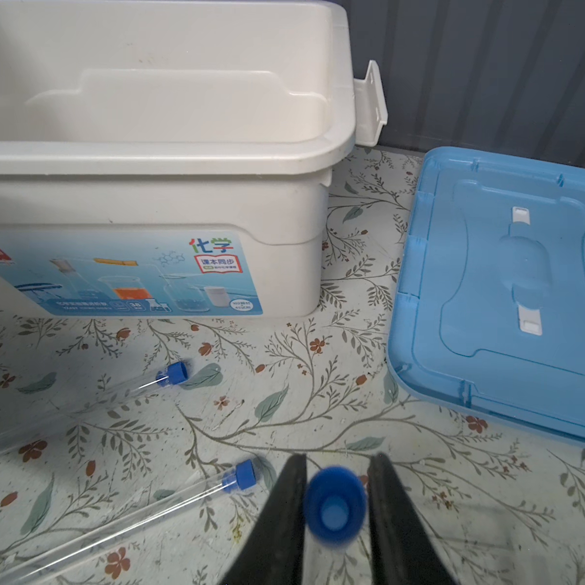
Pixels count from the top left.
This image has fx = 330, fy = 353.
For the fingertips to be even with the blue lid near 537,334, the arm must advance 0.176 m.
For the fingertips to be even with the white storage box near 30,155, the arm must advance 0.099 m.
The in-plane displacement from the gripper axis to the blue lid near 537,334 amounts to 0.177 m to the right and 0.079 m down.
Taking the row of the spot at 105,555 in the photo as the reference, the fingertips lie above it.
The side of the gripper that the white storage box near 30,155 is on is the left.
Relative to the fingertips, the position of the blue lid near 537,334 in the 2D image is higher.
